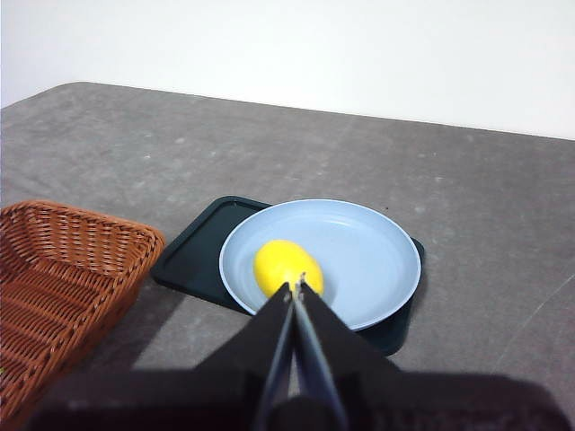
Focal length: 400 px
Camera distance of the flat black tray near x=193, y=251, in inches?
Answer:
From where the picture was taken, the flat black tray near x=193, y=251 is about 18.0 inches away.
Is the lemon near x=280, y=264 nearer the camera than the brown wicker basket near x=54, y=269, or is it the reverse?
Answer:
Of the lemon near x=280, y=264 and the brown wicker basket near x=54, y=269, the shallower in depth is the lemon.
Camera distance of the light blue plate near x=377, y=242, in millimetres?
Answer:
In this image, the depth of the light blue plate near x=377, y=242 is roughly 445 millimetres.
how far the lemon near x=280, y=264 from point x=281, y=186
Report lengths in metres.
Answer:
The 3D distance between the lemon near x=280, y=264 and point x=281, y=186 comes to 0.231 metres.
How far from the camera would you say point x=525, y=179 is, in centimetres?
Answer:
Along the camera's viewing axis, point x=525, y=179 is 57.5 centimetres out.
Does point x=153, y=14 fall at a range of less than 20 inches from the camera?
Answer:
no
